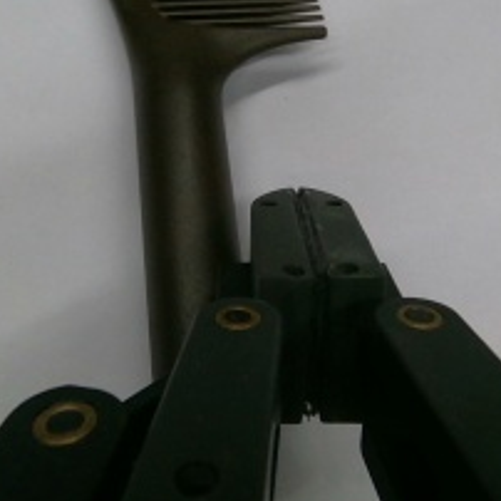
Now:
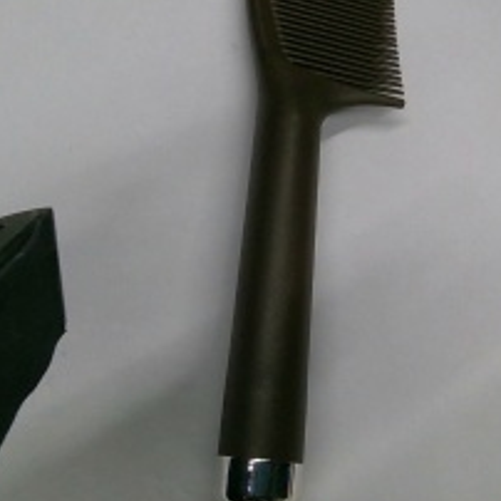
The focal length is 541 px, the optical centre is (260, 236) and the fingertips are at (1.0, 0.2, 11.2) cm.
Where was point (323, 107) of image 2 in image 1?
[220, 72]
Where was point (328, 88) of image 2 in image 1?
[222, 43]
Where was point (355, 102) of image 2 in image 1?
[260, 49]
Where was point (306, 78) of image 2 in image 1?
[189, 35]
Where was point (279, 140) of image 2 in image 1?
[165, 129]
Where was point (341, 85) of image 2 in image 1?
[235, 30]
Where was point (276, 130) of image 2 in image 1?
[160, 116]
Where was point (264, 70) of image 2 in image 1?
[133, 40]
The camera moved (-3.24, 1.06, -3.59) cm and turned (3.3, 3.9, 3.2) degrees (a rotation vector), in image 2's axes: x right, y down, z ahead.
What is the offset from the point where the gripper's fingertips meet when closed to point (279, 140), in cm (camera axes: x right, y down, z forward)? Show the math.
Same point in image 1: (165, 129)
Lens distortion: small
Corrected for the turn = (165, 129) rotated by (-3.3, -3.9, -3.2) degrees = (123, 166)
Shift in x = 123 - 279 = -156 px
Pixels from centre = 123 - 260 = -137 px
Depth = (focal length * move right - pixels from centre * move ahead) / shift = (541 * (-3.24) - (-137) * (-3.59)) / (-156) = (-1752.84 - 491.83) / (-156) = -2244.67 / (-156) = 14.4 cm
Right of the camera = (x - centre x) * depth / focal length = (279 - 260) * 14.4 / 541 = 0.5 cm
Down from the camera = (y - centre y) * depth / focal length = (140 - 236) * 14.4 / 541 = -2.6 cm
From the fingertips = (right, down, depth) - fingertips = (0.5, -2.6, 14.4) - (1.0, 0.2, 11.2) = (-0.5, -2.8, 3.2) cm
Is that point where the fingertips would close? no
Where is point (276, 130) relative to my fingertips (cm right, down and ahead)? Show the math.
Same point in image 1: (160, 116)
Lens distortion: small
Corrected for the turn = (160, 116) rotated by (-3.3, -3.9, -3.2) degrees = (117, 154)
Shift in x = 117 - 276 = -159 px
Pixels from centre = 117 - 260 = -143 px
Depth = (focal length * move right - pixels from centre * move ahead) / shift = (541 * (-3.24) - (-143) * (-3.59)) / (-159) = (-1752.84 - 513.37) / (-159) = -2266.21 / (-159) = 14.3 cm
Right of the camera = (x - centre x) * depth / focal length = (276 - 260) * 14.3 / 541 = 0.4 cm
Down from the camera = (y - centre y) * depth / focal length = (130 - 236) * 14.3 / 541 = -2.8 cm
From the fingertips = (right, down, depth) - fingertips = (0.4, -2.8, 14.3) - (1.0, 0.2, 11.2) = (-0.6, -3.0, 3.1) cm
Is that point where the fingertips would close? no
